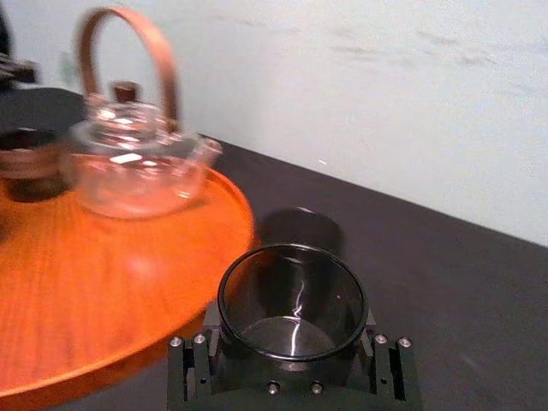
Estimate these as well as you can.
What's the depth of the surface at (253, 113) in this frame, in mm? Its depth is about 514 mm.
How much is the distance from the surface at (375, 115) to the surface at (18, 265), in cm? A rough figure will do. 40 cm
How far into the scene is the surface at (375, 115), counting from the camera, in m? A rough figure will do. Close to 0.41 m.
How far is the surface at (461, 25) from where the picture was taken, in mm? Roughly 333 mm from the viewpoint.
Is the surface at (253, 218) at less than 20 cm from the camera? Nope.
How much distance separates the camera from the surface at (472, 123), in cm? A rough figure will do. Roughly 36 cm from the viewpoint.
